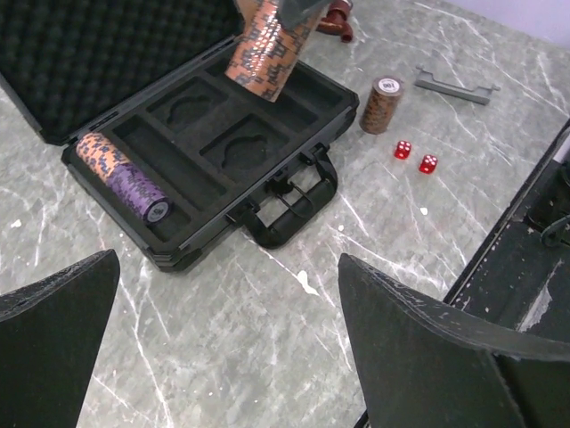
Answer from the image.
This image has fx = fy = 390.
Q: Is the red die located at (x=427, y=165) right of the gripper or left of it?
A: Right.
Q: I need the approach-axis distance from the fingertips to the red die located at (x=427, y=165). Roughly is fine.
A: Roughly 11 inches.
